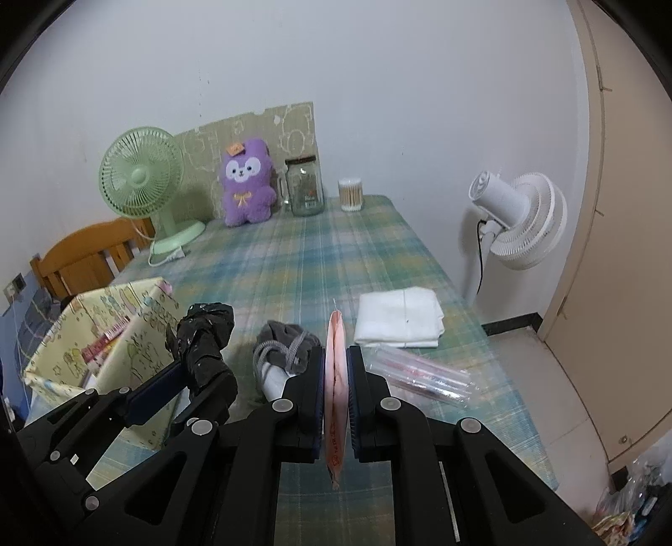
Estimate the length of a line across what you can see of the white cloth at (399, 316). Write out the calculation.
Real span ≈ 9.2 cm
Edge pixels: (357, 316), (442, 317)
Span in the image = √((442 − 357)² + (317 − 316)²) = 85 px
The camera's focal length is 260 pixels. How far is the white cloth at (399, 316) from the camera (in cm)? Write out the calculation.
Distance = focal length × real span / span in the image = 260 × 9.2 / 85 = 28.1 cm
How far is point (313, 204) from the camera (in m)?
0.59
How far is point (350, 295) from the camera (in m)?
0.34
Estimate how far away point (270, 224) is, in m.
0.59
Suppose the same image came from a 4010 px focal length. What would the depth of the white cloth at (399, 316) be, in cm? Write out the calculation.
Distance = focal length × real span / span in the image = 4010 × 9.2 / 85 = 434.0 cm
